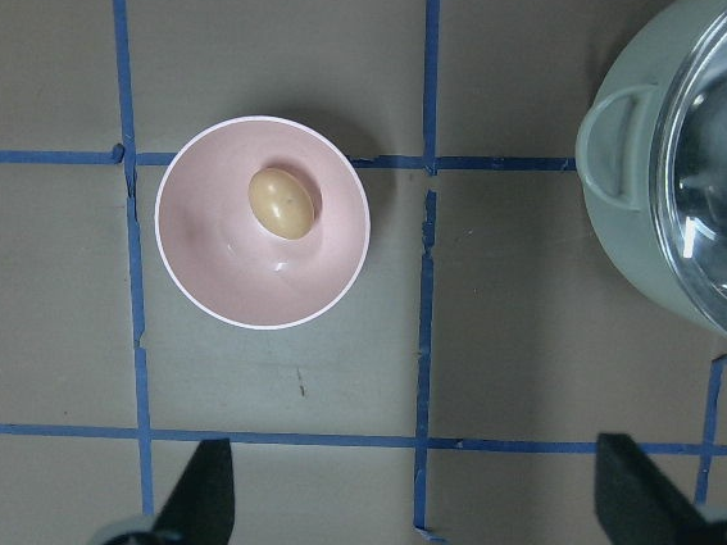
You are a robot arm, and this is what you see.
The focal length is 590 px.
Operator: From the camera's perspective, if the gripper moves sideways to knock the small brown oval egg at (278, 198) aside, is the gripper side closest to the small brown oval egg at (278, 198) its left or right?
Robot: left
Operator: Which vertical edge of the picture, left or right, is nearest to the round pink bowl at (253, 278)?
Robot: left
